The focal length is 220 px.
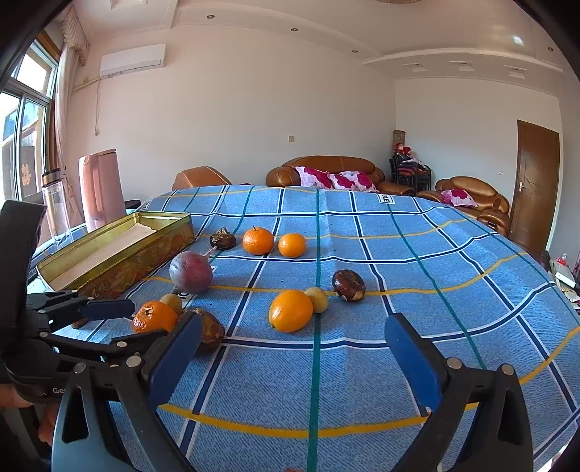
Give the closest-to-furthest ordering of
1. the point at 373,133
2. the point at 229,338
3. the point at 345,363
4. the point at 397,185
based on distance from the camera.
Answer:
the point at 345,363
the point at 229,338
the point at 397,185
the point at 373,133

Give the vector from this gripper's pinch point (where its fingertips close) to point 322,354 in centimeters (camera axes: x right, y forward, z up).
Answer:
(2.3, 3.4, -4.7)

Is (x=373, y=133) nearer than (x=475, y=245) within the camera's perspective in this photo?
No

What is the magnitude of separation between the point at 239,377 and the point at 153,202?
55.1cm

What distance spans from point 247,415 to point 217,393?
0.03m

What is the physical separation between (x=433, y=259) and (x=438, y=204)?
22.0cm

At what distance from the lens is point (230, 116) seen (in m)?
2.27

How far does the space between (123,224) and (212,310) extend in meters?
0.36

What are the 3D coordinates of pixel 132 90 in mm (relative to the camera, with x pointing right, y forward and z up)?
(-1784, 1500, 1783)

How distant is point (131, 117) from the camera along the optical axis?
164.9cm

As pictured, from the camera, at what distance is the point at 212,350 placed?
6.58 inches

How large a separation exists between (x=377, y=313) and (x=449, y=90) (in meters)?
4.64

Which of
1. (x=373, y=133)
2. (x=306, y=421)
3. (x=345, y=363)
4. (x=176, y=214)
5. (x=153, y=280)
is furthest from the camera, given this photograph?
(x=373, y=133)

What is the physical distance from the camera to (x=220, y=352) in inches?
6.51

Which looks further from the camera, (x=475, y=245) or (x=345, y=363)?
(x=475, y=245)

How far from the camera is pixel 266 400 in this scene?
0.13 m

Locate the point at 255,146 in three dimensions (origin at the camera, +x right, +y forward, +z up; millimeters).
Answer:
(-472, 2587, 1317)

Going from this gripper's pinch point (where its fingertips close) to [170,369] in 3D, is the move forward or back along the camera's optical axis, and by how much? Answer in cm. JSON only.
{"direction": "back", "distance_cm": 6.1}

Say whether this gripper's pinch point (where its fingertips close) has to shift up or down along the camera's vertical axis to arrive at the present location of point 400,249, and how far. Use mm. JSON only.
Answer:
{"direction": "up", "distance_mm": 37}

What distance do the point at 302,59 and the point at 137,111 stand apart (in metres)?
2.34

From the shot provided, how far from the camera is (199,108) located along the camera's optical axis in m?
2.04

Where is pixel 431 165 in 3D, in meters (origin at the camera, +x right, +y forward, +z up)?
(2.569, 3.318, 1.570)

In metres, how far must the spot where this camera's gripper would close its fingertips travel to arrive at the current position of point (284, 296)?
0.06

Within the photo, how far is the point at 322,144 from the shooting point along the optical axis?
3.05 m

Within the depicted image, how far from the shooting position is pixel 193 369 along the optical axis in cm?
14.6

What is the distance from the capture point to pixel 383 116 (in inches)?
136.21

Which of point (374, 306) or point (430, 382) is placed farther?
point (374, 306)
